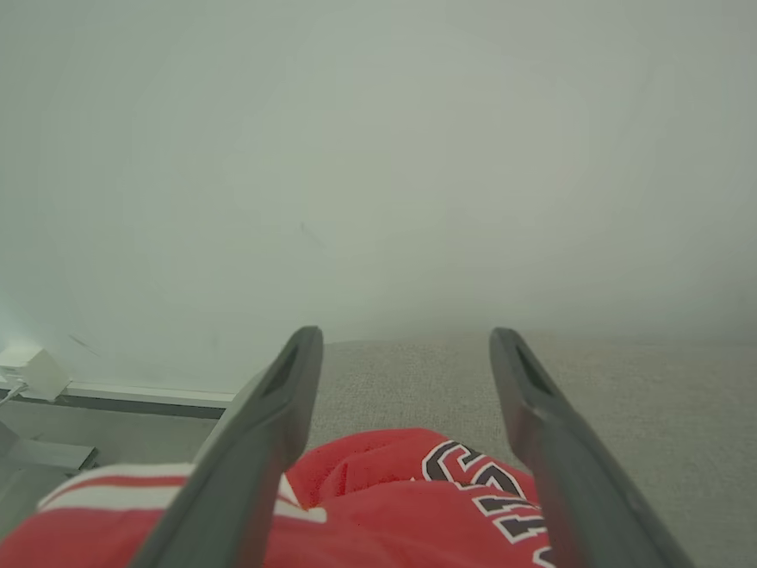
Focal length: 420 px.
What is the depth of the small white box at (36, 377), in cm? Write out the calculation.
Actual span ≈ 11.4 cm
Edge pixels: (10, 348), (54, 398)
Apparent span = √((54 − 10)² + (398 − 348)²) = 67 px
Depth = focal length × actual span ÷ apparent span = 420 × 11.4 ÷ 67 = 71.5 cm
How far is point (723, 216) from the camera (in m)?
0.361
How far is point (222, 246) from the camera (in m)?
0.477
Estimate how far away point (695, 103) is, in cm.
31.5
